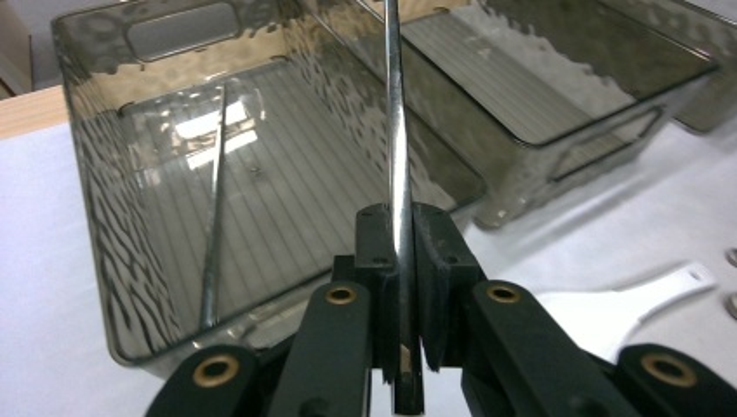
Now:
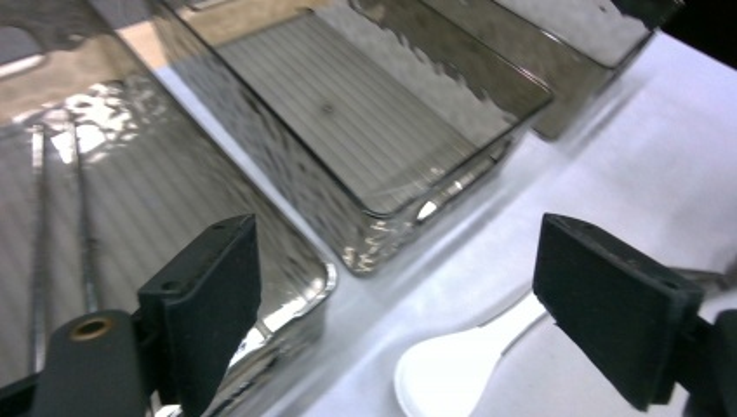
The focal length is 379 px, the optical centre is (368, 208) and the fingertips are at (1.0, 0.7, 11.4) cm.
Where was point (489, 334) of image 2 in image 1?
[626, 298]
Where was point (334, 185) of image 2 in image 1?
[484, 118]
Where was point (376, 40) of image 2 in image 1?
[510, 33]
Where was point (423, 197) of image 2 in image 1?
[571, 138]
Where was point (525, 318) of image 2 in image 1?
[669, 293]
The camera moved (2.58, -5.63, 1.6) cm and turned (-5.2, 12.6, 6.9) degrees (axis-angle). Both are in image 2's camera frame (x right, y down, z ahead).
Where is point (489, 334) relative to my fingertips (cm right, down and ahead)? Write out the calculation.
Same point in image 1: (626, 298)
Lens distortion: small
Corrected for the turn = (626, 298) rotated by (5.2, -12.6, -6.9) degrees = (522, 231)
Shift in y = 231 − 334 = -103 px
Pixels from centre = 231 − 208 = 23 px
Depth = (focal length × move down − pixels from centre × move ahead) / shift = (379 × (-5.63) − 23 × 1.6) / (-103) = (-2133.77 − 36.8) / (-103) = -2170.57 / (-103) = 21.1 cm
Right of the camera = (x − centre x) × depth / focal length = (489 − 368) × 21.1 / 379 = 6.7 cm
Down from the camera = (y − centre y) × depth / focal length = (334 − 208) × 21.1 / 379 = 7.0 cm
From the fingertips = (right, down, depth) − fingertips = (6.7, 7.0, 21.1) − (1.0, 0.7, 11.4) = (5.7, 6.3, 9.7) cm
Is that point where the fingertips would close? no
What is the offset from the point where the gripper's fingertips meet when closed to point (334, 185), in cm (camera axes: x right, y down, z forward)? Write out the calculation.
Same point in image 1: (484, 118)
Lens distortion: small
Corrected for the turn = (484, 118) rotated by (5.2, -12.6, -6.9) degrees = (386, 77)
Shift in y = 77 − 185 = -108 px
Pixels from centre = 77 − 208 = -131 px
Depth = (focal length × move down − pixels from centre × move ahead) / shift = (379 × (-5.63) − (-131) × 1.6) / (-108) = (-2133.77 − (-209.6)) / (-108) = -1924.17 / (-108) = 17.8 cm
Right of the camera = (x − centre x) × depth / focal length = (334 − 368) × 17.8 / 379 = -1.6 cm
Down from the camera = (y − centre y) × depth / focal length = (185 − 208) × 17.8 / 379 = -1.1 cm
From the fingertips = (right, down, depth) − fingertips = (-1.6, -1.1, 17.8) − (1.0, 0.7, 11.4) = (-2.6, -1.8, 6.4) cm
Is that point where the fingertips would close? no
